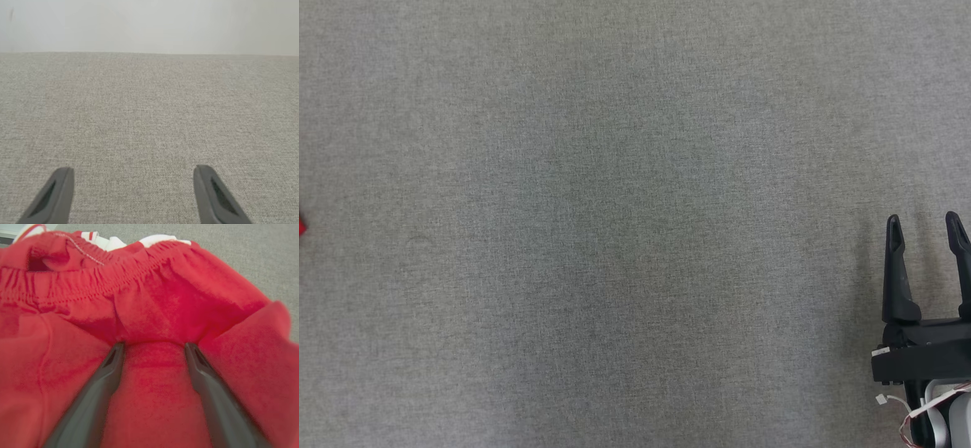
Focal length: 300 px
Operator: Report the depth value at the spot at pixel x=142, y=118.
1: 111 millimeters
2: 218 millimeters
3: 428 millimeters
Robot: 2: 218 millimeters
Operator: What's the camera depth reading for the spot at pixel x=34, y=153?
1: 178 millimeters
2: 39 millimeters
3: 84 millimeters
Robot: 1: 178 millimeters
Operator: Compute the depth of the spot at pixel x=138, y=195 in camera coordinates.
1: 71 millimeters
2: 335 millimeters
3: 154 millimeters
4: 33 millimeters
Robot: 3: 154 millimeters
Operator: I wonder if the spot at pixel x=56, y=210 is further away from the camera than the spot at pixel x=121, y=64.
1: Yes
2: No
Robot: 2: No
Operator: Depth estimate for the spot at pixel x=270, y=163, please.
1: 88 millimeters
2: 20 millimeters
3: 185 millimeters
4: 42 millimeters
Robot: 3: 185 millimeters
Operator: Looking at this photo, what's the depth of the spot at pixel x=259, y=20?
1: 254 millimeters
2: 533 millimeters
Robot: 2: 533 millimeters
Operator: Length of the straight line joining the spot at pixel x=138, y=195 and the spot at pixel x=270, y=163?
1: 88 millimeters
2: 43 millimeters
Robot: 1: 88 millimeters
